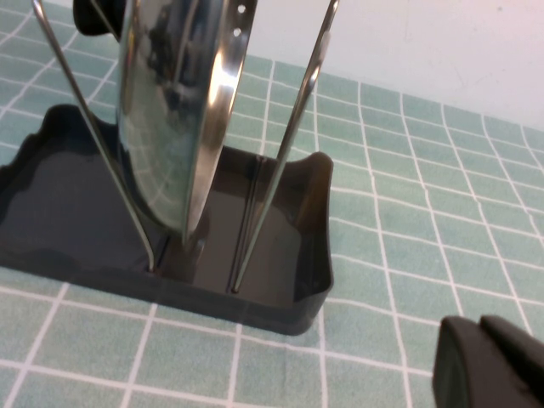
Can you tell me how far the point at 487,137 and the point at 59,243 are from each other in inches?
17.94

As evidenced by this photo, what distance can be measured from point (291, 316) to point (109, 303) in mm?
102

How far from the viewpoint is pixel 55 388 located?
0.817 ft

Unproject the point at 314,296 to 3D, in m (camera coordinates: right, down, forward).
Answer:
(0.024, 0.045, 0.283)

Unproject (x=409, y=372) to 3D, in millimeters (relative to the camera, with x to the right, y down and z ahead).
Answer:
(82, 93, 307)

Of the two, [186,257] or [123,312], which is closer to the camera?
[123,312]

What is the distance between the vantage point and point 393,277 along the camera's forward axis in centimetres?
36.4

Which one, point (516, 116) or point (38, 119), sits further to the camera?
point (516, 116)

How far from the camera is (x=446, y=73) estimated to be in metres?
0.578

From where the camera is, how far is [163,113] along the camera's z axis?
0.638 feet

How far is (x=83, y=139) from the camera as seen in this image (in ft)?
1.280

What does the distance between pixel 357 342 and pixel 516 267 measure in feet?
0.563

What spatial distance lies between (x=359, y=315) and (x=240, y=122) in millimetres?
217

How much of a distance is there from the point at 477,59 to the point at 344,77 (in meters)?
0.143

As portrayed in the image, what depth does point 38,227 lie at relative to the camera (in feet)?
1.050

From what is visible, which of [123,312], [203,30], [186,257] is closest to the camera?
[203,30]

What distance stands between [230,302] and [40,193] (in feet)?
0.500

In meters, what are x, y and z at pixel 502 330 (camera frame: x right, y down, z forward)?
(0.047, 0.023, 0.106)

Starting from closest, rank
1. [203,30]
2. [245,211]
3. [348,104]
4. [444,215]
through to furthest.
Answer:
[203,30] < [245,211] < [444,215] < [348,104]

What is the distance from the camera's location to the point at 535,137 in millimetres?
597

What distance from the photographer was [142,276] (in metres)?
0.282

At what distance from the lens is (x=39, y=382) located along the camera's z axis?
0.818ft

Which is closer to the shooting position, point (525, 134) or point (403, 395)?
point (403, 395)
